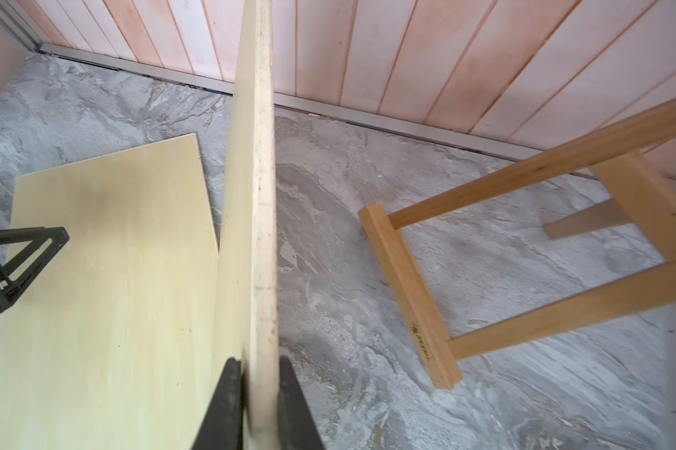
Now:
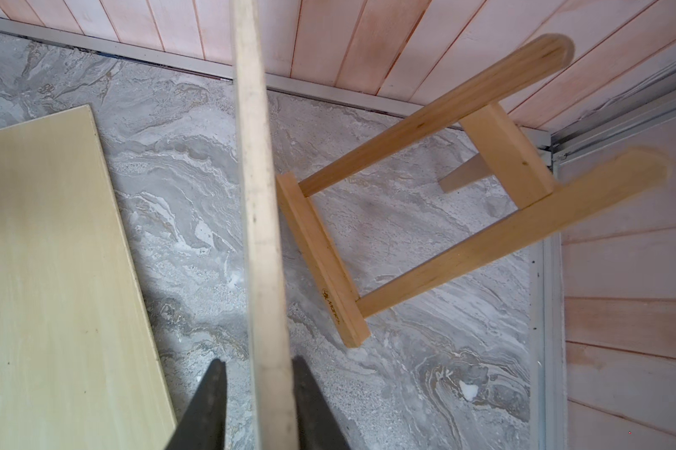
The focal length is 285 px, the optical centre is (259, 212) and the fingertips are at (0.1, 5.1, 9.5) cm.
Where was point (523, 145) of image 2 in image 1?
[672, 196]
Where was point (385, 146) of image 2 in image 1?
[494, 187]
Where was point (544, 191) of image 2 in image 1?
out of view
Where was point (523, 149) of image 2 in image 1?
[672, 200]
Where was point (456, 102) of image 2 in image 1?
[589, 147]
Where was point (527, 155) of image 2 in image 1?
out of view
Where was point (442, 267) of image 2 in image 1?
[561, 315]
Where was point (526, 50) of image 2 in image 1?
out of view
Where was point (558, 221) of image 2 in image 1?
out of view
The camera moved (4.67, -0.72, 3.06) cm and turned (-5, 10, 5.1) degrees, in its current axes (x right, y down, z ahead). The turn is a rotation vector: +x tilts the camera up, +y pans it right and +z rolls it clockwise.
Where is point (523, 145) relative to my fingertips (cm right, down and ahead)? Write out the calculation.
Same point in image 1: (672, 196)
Lens distortion: small
Without the rotation = (672, 196) rotated by (5, -10, -5.1) degrees = (548, 148)
Disparity in x = 548 − 523 = 25 px
Pixels from centre = 548 − 259 = 289 px
Depth = (focal length × move right − pixels from centre × move ahead) ÷ disparity = (285 × 4.67 − 289 × 3.06) ÷ 25 = (1330.95 − 884.34) ÷ 25 = 446.61 ÷ 25 = 17.9 cm
Right of the camera ≈ 16.7 cm
Down from the camera ≈ -3.9 cm
From the fingertips = (right, down, depth) − fingertips = (16.7, -3.9, 17.9) − (0.1, 5.1, 9.5) = (16.6, -9.0, 8.4) cm
Between the fingers? no
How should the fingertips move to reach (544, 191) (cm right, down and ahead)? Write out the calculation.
Same point in image 1: out of view, so can't triangulate
Depth by eye ≈ 16.3 cm
Right of the camera = (x − centre x) × depth ÷ focal length = (544 − 259) × 16.3 ÷ 285 = 16.3 cm
Down from the camera = (y − centre y) × depth ÷ focal length = (191 − 212) × 16.3 ÷ 285 = -1.2 cm
From the fingertips = (right, down, depth) − fingertips = (16.3, -1.2, 16.3) − (0.1, 5.1, 9.5) = (16.2, -6.3, 6.8) cm
Between the fingers? no
